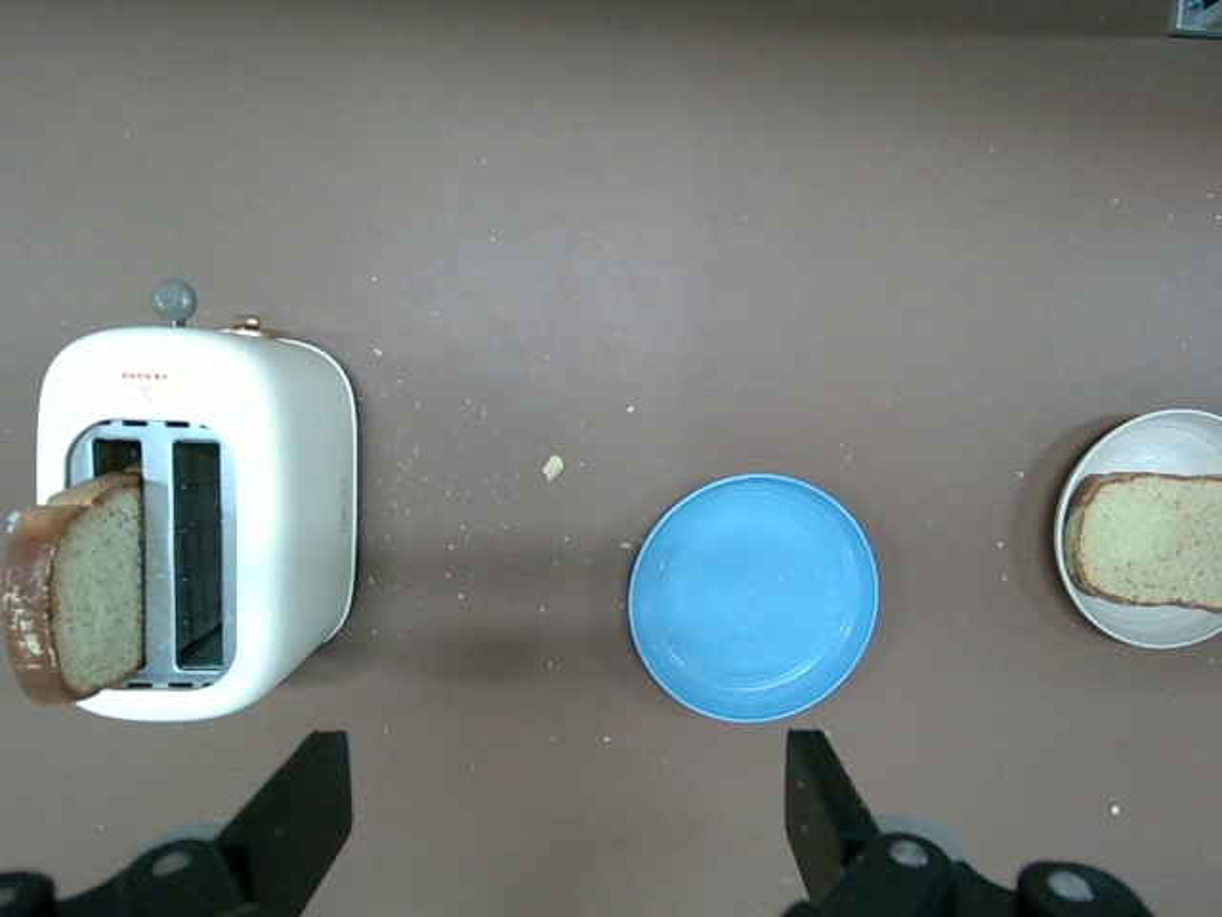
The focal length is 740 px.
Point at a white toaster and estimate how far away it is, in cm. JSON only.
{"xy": [235, 419], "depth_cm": 39.7}
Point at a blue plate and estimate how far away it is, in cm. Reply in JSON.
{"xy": [753, 597], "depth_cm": 59.2}
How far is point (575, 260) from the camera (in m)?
0.560
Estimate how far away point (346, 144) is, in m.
0.538
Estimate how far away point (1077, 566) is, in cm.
59.9
